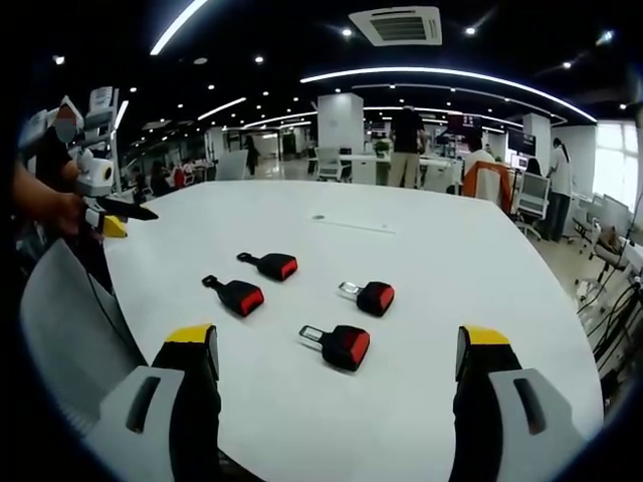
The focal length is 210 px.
Which is the closer of the two, the spot at pixel (160, 254) or the spot at pixel (396, 348)? Answer: the spot at pixel (396, 348)
I'm trying to figure out if the spot at pixel (367, 218) or the spot at pixel (259, 241) is closer to the camera. Which? Answer: the spot at pixel (259, 241)
From the spot at pixel (367, 218), how far is the spot at pixel (428, 113)? Answer: 617.1 centimetres
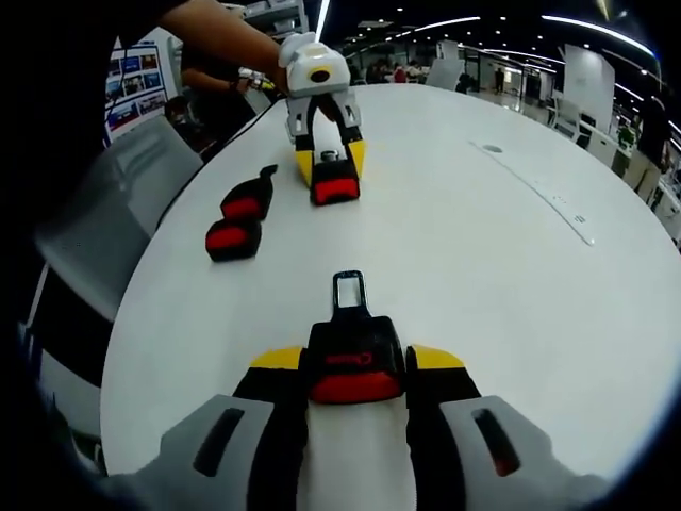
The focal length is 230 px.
Which is the closer of the two, the spot at pixel (213, 204) or the spot at pixel (492, 310)? Answer: the spot at pixel (492, 310)
I'm trying to figure out if the spot at pixel (388, 126) or the spot at pixel (441, 135) is closer to the camera. Which? Answer: the spot at pixel (441, 135)
From the spot at pixel (241, 145), how far is the spot at pixel (441, 135)? Answer: 50.4 centimetres
